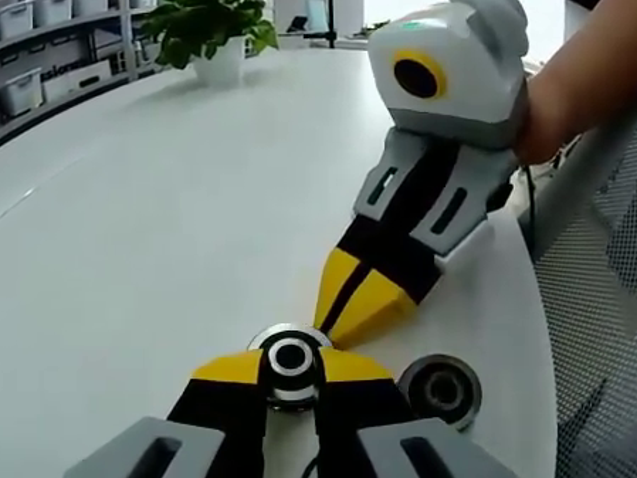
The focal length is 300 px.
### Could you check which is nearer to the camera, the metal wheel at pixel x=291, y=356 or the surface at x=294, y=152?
metal wheel at pixel x=291, y=356

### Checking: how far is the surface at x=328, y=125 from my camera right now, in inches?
16.1

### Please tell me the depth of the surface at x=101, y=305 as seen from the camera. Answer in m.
0.160

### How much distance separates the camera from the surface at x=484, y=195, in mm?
122

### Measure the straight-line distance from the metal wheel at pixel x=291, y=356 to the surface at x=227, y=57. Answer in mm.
750

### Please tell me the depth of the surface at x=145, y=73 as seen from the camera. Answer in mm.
2005

